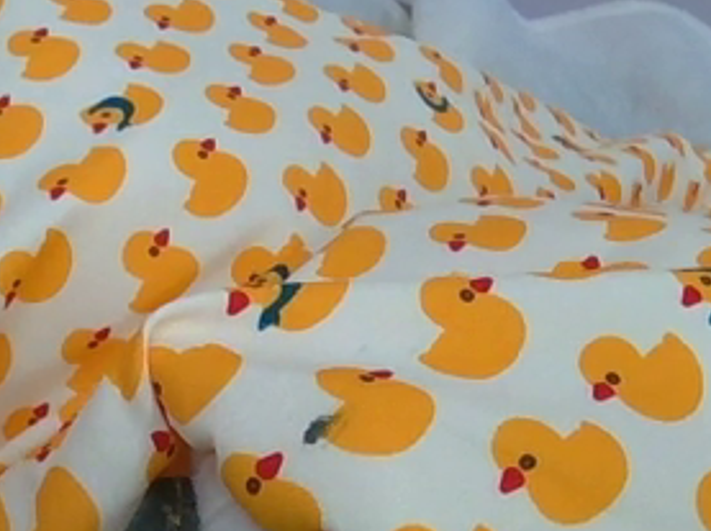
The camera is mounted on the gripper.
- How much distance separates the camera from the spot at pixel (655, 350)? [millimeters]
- 141 millimeters
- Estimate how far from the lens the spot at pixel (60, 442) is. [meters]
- 0.13 meters
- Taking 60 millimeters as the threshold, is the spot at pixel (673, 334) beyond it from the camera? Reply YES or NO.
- YES
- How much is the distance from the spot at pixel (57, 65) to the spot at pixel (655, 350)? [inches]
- 5 inches
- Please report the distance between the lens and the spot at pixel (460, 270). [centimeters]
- 14 centimeters
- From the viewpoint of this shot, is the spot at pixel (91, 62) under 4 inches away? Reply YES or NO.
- NO
